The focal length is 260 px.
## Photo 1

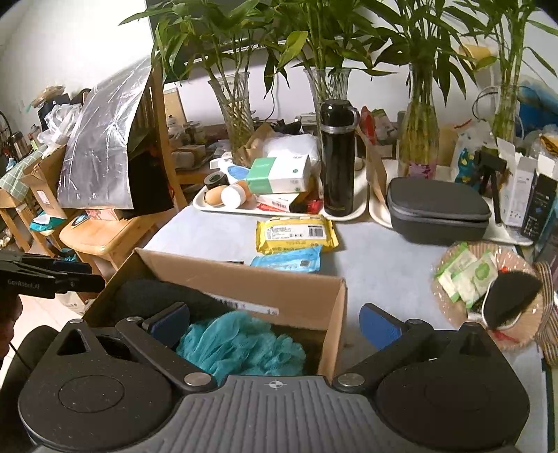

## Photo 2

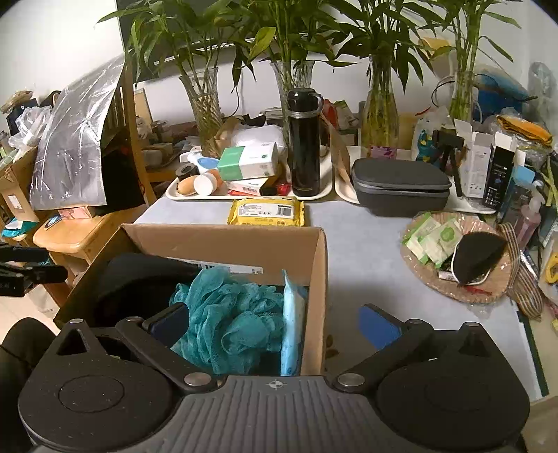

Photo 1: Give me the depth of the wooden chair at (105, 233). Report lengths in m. Approximately 0.703 meters.
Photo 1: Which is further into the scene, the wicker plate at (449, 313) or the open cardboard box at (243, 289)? The wicker plate.
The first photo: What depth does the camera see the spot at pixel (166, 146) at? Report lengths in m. Approximately 0.837 meters.
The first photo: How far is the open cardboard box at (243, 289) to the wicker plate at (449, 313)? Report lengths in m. Approximately 0.314 meters.
